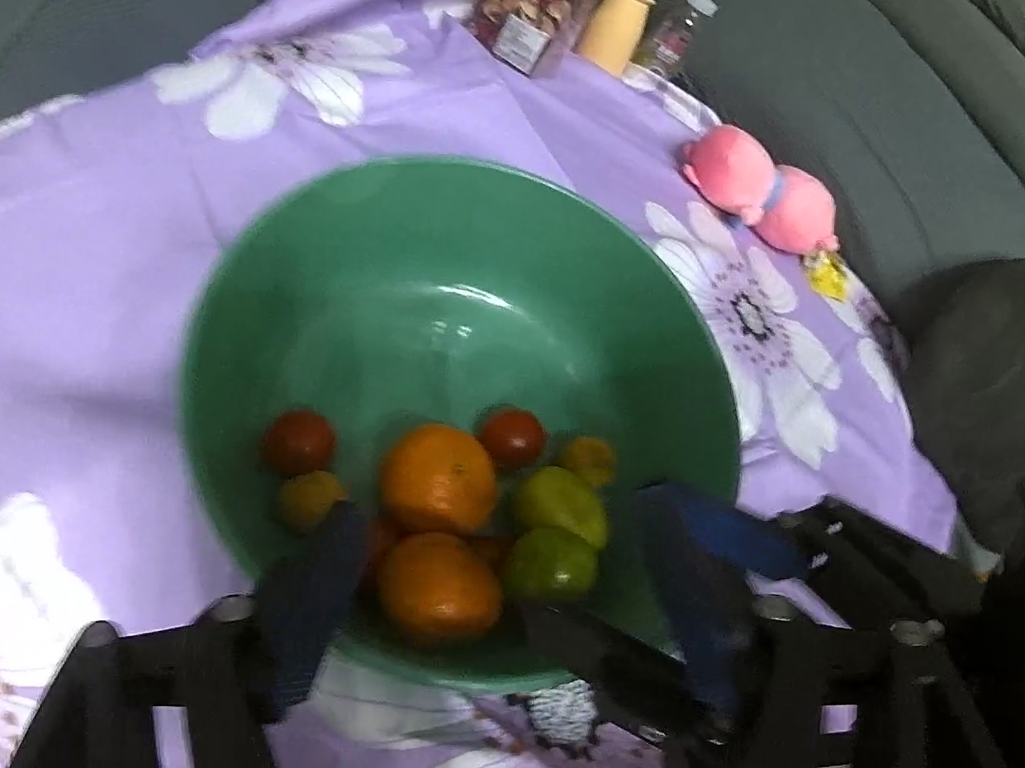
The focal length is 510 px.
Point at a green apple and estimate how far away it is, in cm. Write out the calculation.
Location: (552, 562)
Opposite edges: (504, 561), (598, 568)
Apparent size = sqrt((598 - 504)^2 + (568 - 561)^2) = 94 px
True size: about 3.4 cm
Depth = focal length * true size / apparent size = 510 * 3.4 / 94 = 18.4 cm
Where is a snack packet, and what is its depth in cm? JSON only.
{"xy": [529, 11], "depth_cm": 39.5}
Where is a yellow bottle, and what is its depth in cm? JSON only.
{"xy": [620, 28], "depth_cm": 49.8}
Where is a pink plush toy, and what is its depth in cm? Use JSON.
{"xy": [761, 193], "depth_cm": 42.6}
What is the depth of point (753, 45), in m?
0.493
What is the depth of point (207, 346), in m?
0.141
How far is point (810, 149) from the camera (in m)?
0.503
